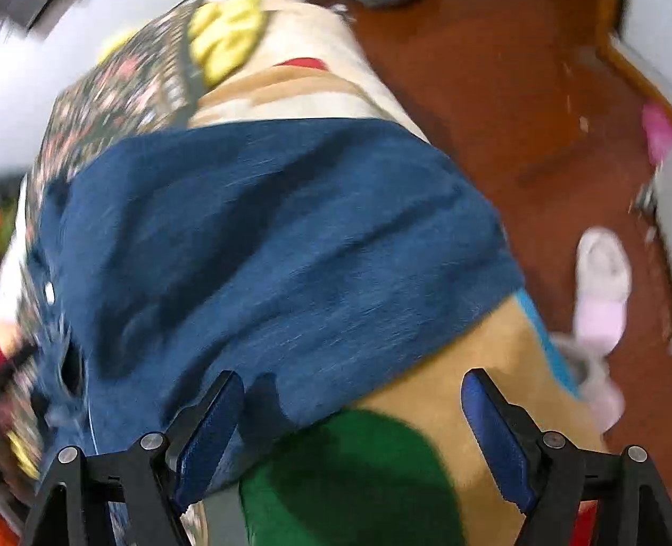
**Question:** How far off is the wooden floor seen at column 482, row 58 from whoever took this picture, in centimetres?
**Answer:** about 79.9 cm

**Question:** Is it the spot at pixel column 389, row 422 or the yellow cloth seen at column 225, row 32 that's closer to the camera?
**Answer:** the spot at pixel column 389, row 422

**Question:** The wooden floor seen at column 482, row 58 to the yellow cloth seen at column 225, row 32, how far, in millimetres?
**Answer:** about 854 mm

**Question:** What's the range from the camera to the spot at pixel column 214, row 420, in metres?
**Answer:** about 0.082 m

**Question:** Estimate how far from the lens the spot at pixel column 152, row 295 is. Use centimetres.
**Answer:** about 11.9 cm

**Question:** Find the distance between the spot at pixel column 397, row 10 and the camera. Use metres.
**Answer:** about 0.986 m

